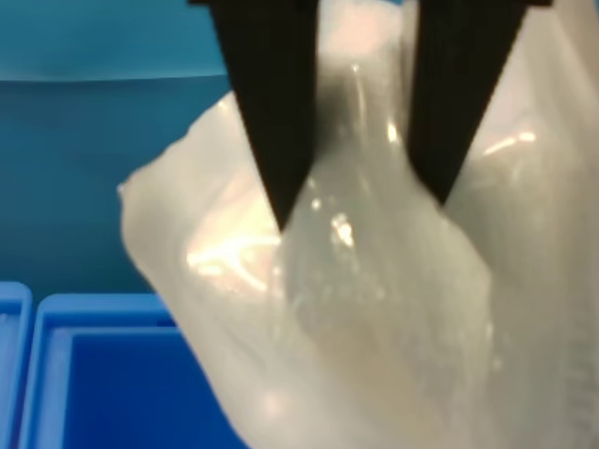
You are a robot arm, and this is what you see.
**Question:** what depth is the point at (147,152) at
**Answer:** 43.8 centimetres

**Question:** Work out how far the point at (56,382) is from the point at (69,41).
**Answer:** 17.3 centimetres

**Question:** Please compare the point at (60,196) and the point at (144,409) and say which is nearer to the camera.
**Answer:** the point at (144,409)

